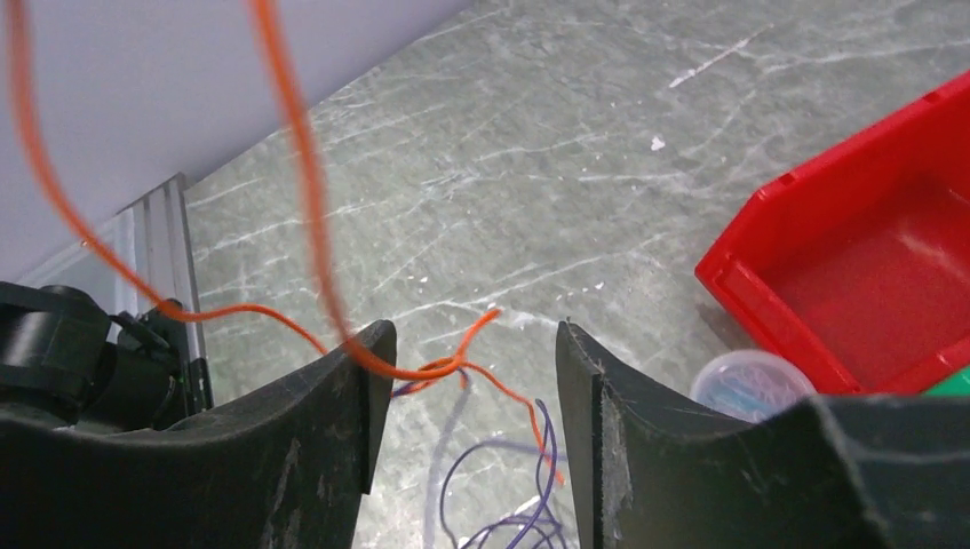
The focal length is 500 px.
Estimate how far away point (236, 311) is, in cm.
46.6
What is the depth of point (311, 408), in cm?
8.5
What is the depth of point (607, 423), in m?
0.078
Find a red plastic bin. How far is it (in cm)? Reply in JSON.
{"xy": [833, 268], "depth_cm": 31.5}
